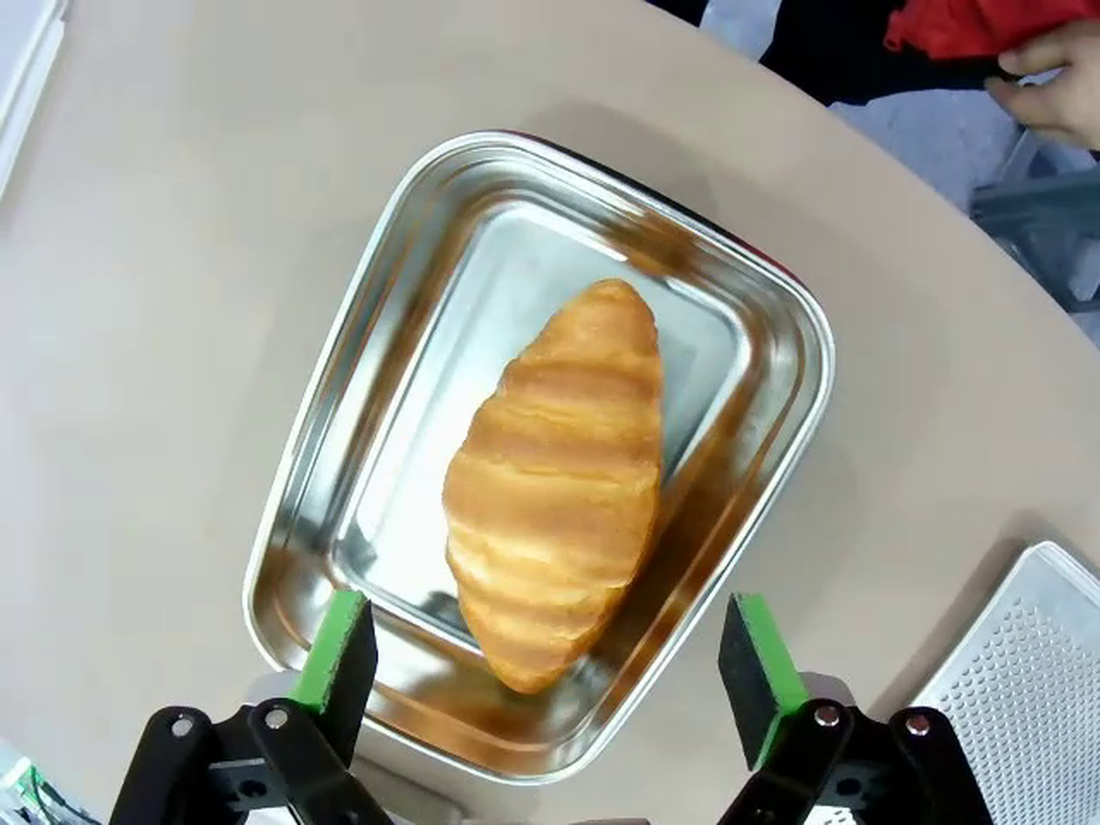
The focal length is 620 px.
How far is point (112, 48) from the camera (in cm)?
19.3
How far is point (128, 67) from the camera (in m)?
0.195
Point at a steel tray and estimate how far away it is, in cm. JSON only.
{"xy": [327, 463], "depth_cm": 19.5}
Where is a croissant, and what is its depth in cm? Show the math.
Position in the image: (557, 478)
Edge pixels: (444, 486), (659, 486)
Apparent size = 659 - 444 = 215 px
Real size ≈ 6.6 cm
Distance = focal length × real size / apparent size = 620 × 6.6 / 215 = 19.0 cm
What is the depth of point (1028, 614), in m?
0.220
